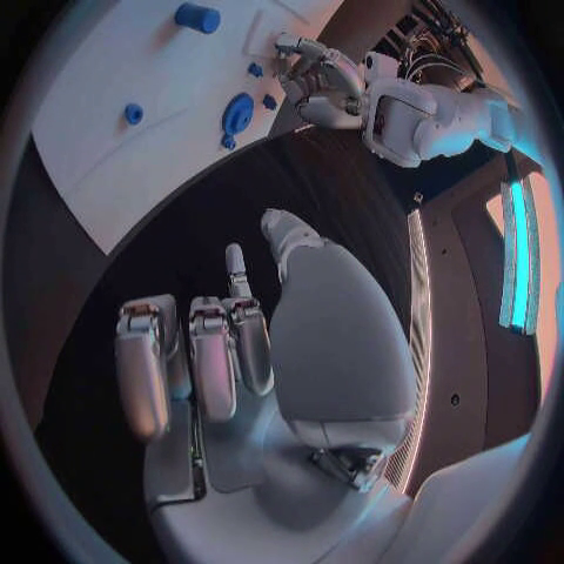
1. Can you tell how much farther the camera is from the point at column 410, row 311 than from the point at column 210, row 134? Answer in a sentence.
How much farther the point at column 410, row 311 is than the point at column 210, row 134 from the camera: 988 millimeters.
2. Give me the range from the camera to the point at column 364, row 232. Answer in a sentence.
The estimated depth of the point at column 364, row 232 from the camera is 1098 millimeters.
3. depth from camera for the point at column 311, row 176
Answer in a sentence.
The range from the camera to the point at column 311, row 176 is 935 millimeters.
